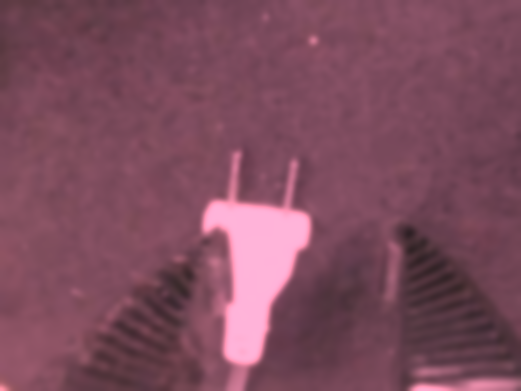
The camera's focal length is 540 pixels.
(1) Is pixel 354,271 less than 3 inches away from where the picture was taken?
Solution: No.
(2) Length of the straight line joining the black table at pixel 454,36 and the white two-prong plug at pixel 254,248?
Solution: Roughly 2.5 inches.
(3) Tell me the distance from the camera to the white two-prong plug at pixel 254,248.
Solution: Roughly 5.0 inches.
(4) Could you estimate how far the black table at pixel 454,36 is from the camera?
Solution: Roughly 4.4 inches.
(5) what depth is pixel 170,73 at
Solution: Roughly 4.5 inches.
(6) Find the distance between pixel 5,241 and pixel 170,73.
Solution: Roughly 2.3 inches.
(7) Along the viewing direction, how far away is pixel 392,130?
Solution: Roughly 4.8 inches.
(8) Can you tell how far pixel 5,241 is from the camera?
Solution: Roughly 5.3 inches.
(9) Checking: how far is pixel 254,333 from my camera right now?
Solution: Roughly 5.3 inches.
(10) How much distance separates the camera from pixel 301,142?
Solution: Roughly 4.8 inches.
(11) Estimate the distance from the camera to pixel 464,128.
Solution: Roughly 4.8 inches.
